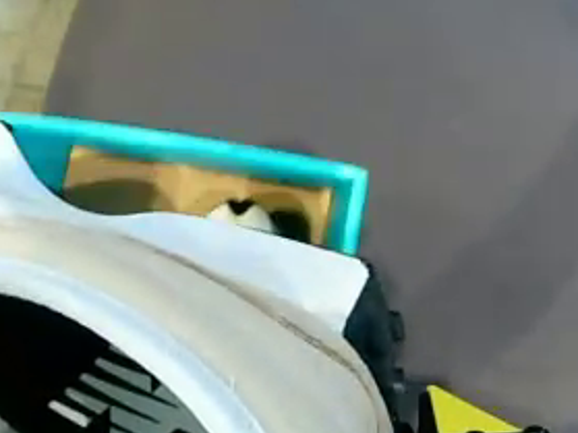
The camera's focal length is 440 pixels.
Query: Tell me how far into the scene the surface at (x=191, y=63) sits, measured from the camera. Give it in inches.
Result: 17
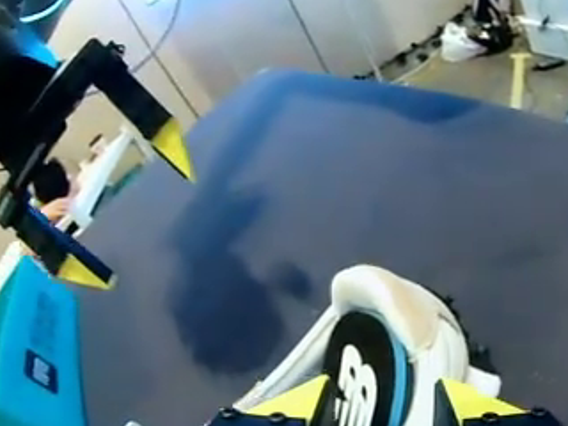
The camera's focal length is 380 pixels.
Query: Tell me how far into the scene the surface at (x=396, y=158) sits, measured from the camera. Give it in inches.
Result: 16
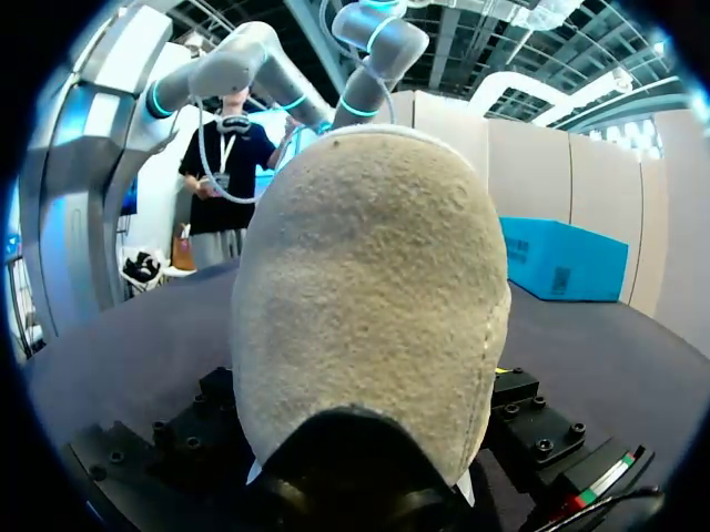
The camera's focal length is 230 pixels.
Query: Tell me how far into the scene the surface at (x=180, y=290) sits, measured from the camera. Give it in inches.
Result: 10
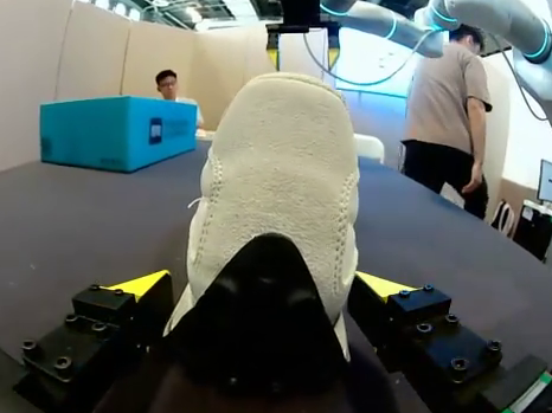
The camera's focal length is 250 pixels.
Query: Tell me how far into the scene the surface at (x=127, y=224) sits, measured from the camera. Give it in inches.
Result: 9
